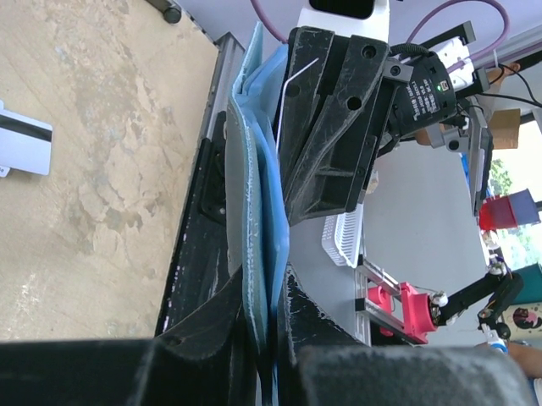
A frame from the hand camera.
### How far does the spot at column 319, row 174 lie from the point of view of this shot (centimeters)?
20.2

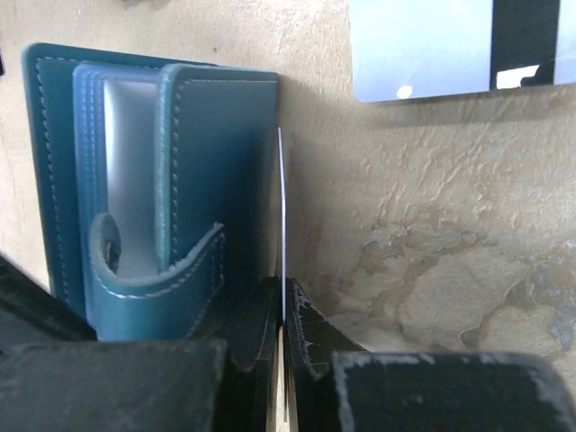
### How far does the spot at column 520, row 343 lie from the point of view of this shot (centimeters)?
11.7

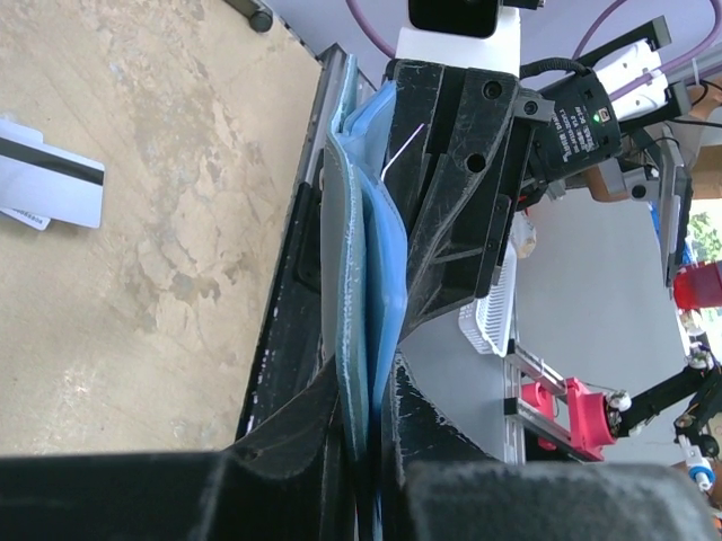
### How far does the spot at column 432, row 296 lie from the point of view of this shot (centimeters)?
20.1

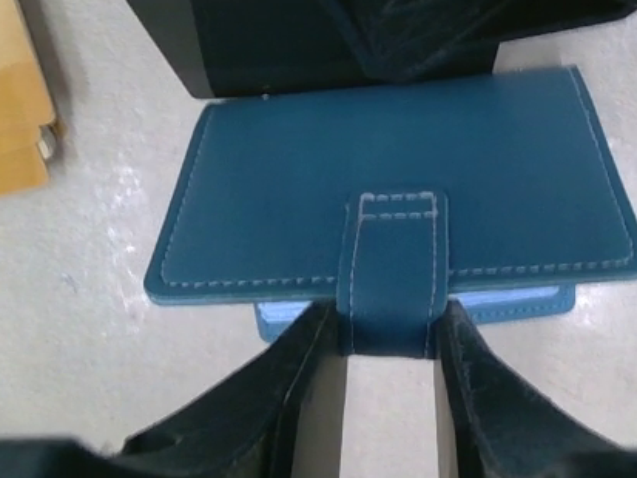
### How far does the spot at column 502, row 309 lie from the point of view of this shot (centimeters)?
15.5

